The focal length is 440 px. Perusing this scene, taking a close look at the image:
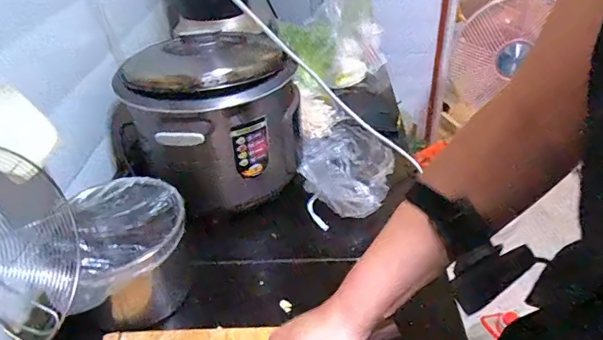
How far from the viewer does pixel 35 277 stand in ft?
1.407

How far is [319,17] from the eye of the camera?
993 mm

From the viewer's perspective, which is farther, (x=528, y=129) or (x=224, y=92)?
(x=224, y=92)

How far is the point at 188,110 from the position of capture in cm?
56.8

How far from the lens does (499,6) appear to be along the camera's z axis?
1.188 metres

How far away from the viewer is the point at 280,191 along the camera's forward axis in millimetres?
715

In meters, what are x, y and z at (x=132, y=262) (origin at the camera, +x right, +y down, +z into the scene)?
(-0.189, 0.104, 0.488)

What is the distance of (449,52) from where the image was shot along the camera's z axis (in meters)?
1.639

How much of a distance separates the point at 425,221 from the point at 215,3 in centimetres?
79.0

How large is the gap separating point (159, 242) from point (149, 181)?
0.398 feet

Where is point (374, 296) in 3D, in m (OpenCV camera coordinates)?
(0.061, 0.105, 0.364)

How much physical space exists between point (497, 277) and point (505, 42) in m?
1.063

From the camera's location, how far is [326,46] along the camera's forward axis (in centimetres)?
97.4

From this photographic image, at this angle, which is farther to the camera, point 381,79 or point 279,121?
point 381,79

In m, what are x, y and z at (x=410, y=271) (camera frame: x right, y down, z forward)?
(0.091, 0.084, 0.364)

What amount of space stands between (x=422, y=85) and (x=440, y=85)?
0.362 ft

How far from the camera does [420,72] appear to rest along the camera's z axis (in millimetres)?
1613

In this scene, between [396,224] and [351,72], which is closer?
[396,224]

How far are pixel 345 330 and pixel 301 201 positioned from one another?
0.355 meters

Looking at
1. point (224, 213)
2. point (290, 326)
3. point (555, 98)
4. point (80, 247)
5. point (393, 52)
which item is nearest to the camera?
point (555, 98)

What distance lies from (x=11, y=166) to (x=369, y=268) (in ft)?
1.151

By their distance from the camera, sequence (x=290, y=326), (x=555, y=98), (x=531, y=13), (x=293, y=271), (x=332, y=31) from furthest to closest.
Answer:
(x=531, y=13)
(x=332, y=31)
(x=293, y=271)
(x=290, y=326)
(x=555, y=98)

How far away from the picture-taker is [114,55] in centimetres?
83.2
